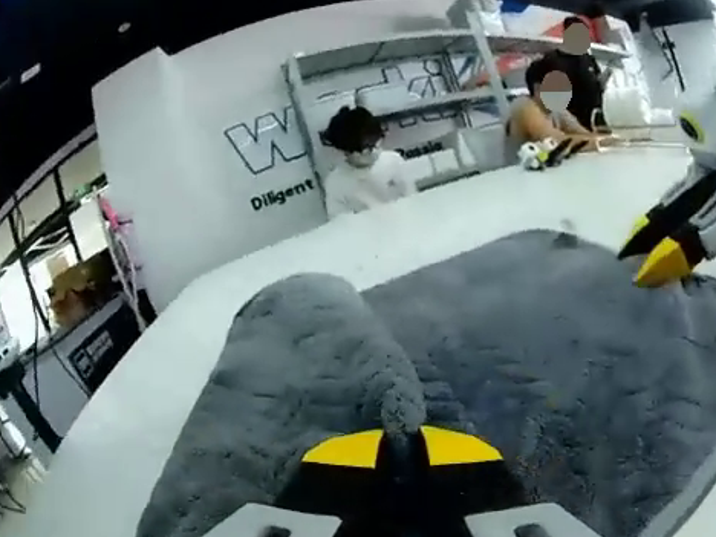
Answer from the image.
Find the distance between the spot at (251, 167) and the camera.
249.3 cm
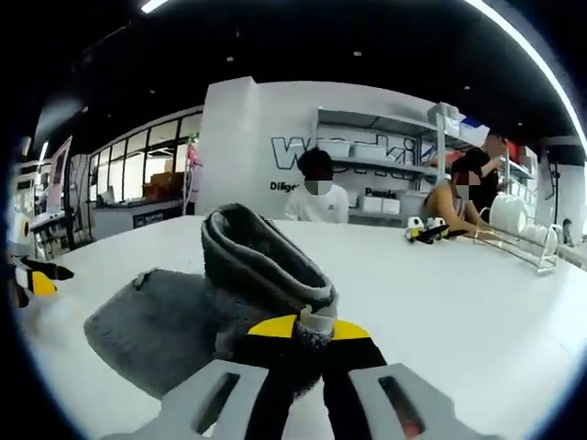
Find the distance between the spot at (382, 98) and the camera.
224.9 cm
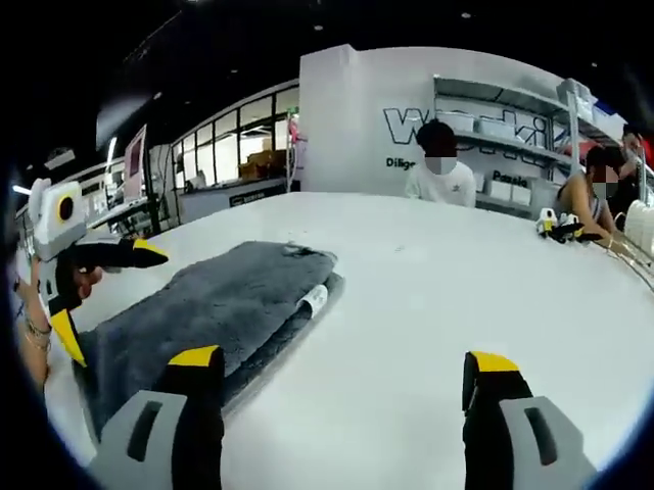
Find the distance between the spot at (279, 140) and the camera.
342.6 cm
